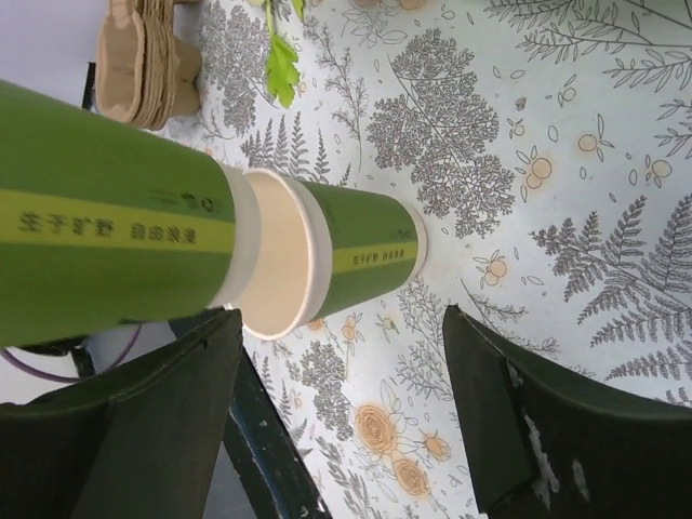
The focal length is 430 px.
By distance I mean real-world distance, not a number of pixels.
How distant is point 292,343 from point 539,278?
9.05 inches

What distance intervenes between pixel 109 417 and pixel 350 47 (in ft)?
0.98

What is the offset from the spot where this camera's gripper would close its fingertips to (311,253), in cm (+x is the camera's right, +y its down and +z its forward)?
(-1.3, -2.4, 3.0)

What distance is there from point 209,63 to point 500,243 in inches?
13.90

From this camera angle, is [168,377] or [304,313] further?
[304,313]

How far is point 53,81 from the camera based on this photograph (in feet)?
2.10

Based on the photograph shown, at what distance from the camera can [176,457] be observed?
0.09 meters

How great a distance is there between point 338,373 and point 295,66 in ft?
0.83

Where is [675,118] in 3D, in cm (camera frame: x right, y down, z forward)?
(14.4, -6.4, 18.4)

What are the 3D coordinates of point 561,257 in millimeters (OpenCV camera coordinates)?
(113, -3, 222)

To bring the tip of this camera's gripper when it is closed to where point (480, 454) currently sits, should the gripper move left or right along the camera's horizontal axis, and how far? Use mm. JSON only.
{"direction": "right", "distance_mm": 36}

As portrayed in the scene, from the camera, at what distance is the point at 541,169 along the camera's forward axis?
22.4 cm

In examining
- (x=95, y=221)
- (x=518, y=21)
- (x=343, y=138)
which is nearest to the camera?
(x=95, y=221)

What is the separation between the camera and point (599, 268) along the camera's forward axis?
211mm

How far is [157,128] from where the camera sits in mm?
424

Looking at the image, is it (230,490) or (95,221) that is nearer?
(95,221)

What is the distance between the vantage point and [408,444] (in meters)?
0.31

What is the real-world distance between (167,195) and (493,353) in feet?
0.33

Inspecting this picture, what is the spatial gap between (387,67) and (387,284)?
0.482 ft

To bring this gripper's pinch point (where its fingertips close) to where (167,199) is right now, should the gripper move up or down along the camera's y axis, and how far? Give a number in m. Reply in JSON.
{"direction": "up", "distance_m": 0.038}

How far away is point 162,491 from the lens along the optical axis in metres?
0.09

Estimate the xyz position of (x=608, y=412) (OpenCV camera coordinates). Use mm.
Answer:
(39, 22, 62)

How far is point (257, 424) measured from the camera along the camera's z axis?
0.45m

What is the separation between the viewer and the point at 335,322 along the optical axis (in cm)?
34.6

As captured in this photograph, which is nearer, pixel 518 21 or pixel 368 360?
pixel 518 21

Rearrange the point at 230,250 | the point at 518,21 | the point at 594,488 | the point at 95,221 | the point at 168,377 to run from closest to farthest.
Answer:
the point at 594,488
the point at 168,377
the point at 95,221
the point at 230,250
the point at 518,21

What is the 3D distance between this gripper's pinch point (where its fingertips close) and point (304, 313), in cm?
4.7
